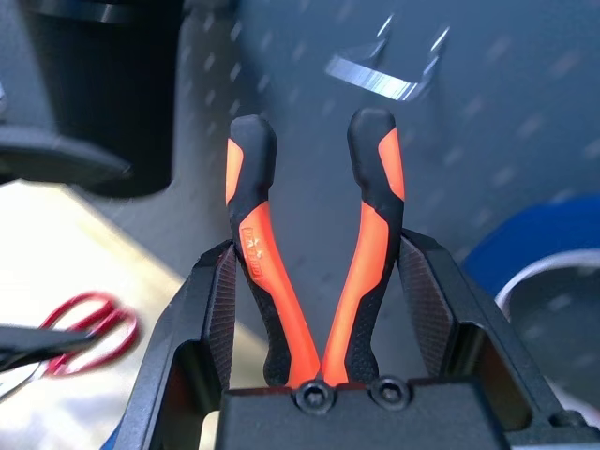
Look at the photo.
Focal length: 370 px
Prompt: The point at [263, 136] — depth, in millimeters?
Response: 128 millimeters

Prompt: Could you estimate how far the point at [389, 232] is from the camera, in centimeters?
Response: 12.5 centimeters

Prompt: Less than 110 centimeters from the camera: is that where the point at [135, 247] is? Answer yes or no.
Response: yes

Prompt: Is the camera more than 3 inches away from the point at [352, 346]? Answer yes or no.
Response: yes

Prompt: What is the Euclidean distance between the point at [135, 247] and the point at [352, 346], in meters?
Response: 0.402 meters

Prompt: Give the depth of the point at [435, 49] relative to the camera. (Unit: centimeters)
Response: 18.2 centimeters

